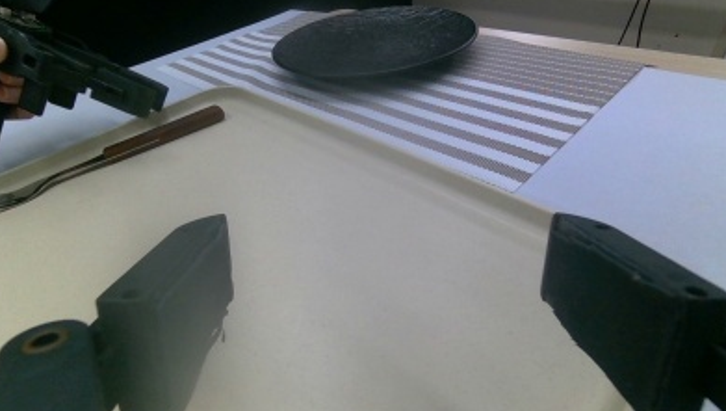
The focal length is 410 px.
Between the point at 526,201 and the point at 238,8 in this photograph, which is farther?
the point at 238,8

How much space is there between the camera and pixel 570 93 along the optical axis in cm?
31.6

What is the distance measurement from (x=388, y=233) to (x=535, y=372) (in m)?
0.094

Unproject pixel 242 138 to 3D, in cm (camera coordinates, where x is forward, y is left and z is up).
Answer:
(31.3, 9.4, 5.2)

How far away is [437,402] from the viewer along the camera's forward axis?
0.142 m

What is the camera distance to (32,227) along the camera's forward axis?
0.820 ft

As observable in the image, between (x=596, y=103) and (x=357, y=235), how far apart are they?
215 millimetres

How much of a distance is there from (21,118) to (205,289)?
0.327m

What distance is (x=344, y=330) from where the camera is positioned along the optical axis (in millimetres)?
170

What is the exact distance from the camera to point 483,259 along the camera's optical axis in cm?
19.2

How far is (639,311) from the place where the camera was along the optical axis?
0.070m

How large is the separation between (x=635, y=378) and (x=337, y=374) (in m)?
0.107

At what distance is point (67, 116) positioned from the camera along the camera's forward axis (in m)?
0.396

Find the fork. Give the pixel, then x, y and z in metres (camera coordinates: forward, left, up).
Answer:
(97, 162), at (0.302, 0.204, 0.033)

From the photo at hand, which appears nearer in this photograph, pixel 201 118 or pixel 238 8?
pixel 201 118

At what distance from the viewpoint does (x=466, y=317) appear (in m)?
0.168

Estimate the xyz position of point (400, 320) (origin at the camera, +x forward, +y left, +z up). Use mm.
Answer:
(171, -16, -49)

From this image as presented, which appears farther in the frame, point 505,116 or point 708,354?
point 505,116
